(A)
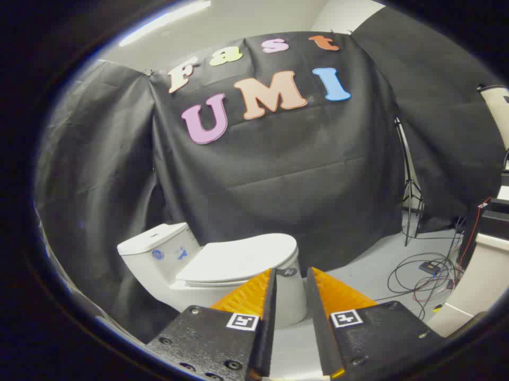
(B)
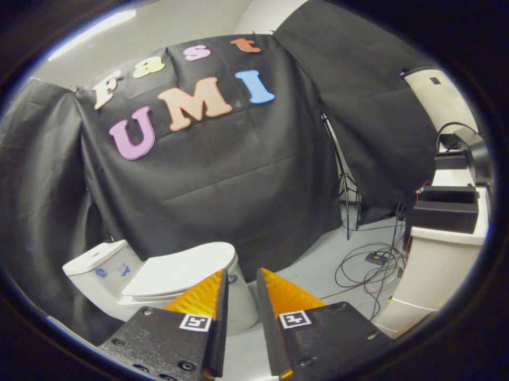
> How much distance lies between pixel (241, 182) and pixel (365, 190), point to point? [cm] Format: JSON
{"value_cm": 94.2}
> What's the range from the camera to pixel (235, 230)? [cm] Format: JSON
{"value_cm": 88.9}
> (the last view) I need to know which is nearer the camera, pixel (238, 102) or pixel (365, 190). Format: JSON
{"value": "pixel (238, 102)"}
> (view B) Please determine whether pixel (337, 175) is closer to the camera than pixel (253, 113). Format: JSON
{"value": false}
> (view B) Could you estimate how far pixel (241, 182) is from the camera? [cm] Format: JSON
{"value_cm": 86.6}
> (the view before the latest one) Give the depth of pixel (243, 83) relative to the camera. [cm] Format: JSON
{"value_cm": 79.2}
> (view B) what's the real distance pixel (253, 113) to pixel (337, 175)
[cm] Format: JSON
{"value_cm": 76.3}
